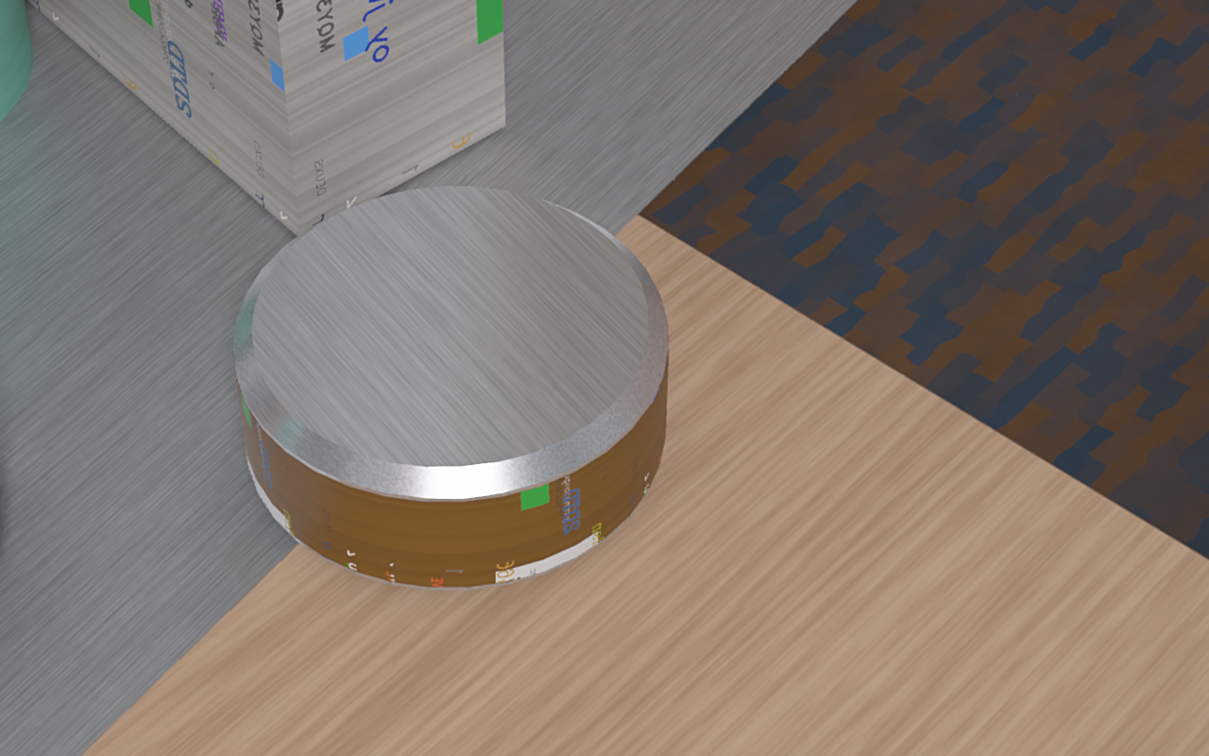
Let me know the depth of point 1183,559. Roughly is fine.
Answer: 20in
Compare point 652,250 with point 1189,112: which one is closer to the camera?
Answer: point 652,250
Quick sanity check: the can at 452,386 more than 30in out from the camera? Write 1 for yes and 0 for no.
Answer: 0
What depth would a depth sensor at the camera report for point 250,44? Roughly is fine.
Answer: 21in
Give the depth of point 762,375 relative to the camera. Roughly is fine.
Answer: 21in
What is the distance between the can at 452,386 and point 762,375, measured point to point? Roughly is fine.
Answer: 3in
